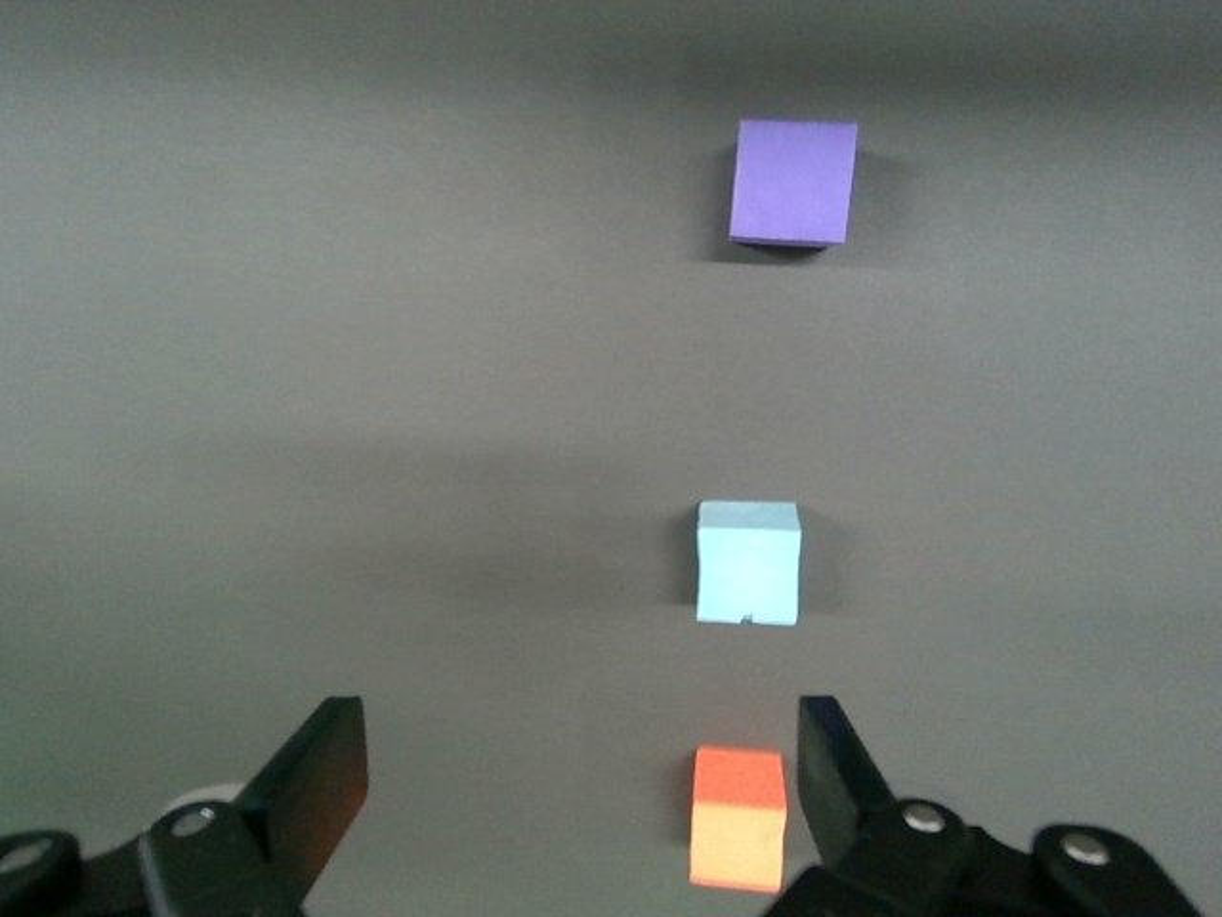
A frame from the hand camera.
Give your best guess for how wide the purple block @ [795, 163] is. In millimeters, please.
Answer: 61
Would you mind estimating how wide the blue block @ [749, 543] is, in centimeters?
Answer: 5.9
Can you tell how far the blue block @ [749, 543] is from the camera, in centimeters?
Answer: 44.3
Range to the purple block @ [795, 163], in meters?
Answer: 0.393
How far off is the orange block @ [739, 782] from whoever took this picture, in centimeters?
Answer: 50.6
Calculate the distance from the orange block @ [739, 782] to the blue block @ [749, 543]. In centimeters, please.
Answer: 18.3
